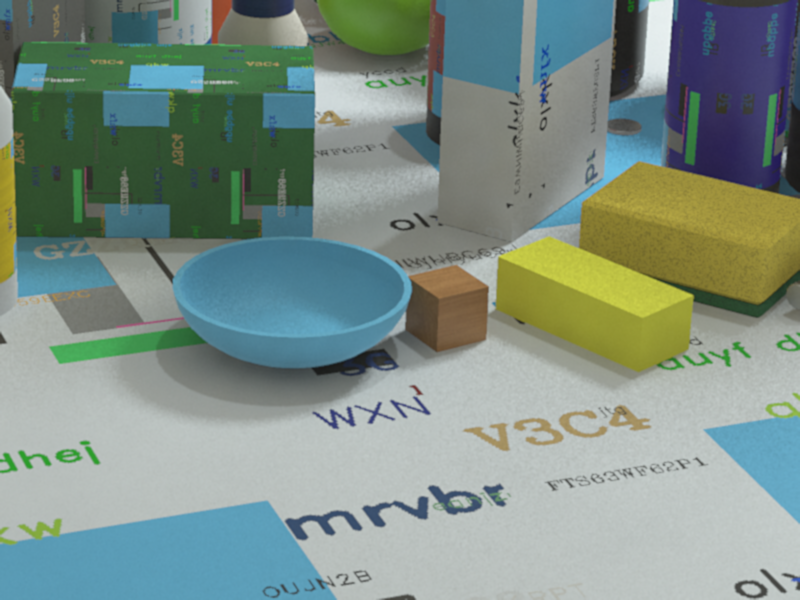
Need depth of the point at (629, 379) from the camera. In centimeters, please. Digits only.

116.5

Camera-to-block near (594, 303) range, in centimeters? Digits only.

117.8

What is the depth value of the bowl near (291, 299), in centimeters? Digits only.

121.1

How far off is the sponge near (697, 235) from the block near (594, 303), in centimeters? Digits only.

7.1

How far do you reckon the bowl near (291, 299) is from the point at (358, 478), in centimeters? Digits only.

15.0

